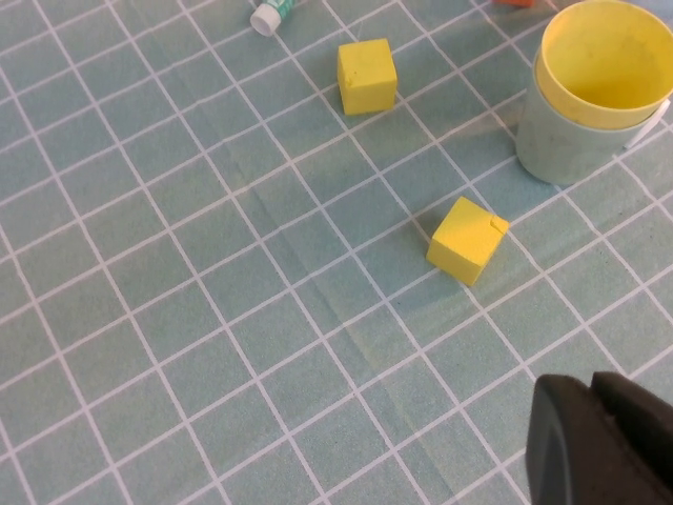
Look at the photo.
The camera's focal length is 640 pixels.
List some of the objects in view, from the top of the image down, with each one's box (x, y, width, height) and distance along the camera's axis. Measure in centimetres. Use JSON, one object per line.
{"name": "yellow cup", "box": [535, 0, 138, 129], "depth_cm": 40.6}
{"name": "yellow cube", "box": [338, 39, 59, 76], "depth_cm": 42.9}
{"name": "light green cup", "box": [515, 73, 155, 112], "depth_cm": 38.8}
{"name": "yellow cube", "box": [427, 197, 82, 89], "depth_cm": 38.6}

